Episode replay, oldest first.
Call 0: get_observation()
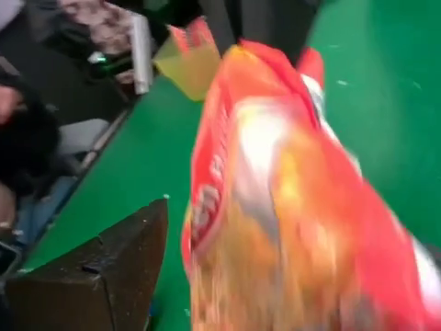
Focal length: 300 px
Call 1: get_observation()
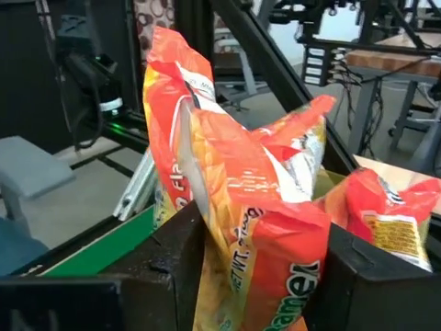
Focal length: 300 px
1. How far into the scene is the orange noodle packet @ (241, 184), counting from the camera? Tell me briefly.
About 7.9 cm from the camera.
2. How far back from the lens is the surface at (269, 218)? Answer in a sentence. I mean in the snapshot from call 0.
I'd say 6.9 cm.
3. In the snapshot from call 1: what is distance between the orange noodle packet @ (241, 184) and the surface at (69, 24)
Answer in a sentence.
It comes to 50.8 cm.
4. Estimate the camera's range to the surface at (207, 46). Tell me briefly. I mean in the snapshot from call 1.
Around 30.6 cm.
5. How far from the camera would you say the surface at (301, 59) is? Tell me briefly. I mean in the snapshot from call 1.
Close to 132.9 cm.
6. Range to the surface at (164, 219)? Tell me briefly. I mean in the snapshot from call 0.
About 9.8 cm.
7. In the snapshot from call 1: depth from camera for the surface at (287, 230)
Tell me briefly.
Estimated at 6.9 cm.
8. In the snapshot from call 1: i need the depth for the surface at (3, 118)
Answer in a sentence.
The camera is 187.5 cm from the surface at (3, 118).
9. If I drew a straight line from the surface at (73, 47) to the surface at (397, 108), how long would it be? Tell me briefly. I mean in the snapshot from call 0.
Around 61.5 cm.
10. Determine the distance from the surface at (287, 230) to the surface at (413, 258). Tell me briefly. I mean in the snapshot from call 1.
approx 7.0 cm
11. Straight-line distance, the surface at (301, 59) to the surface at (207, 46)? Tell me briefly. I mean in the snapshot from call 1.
114.4 cm or so.
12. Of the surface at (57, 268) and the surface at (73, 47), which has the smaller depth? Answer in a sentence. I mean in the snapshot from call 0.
The surface at (57, 268) is nearer the lens.
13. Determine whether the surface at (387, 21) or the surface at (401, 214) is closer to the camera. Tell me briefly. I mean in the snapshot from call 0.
the surface at (401, 214)
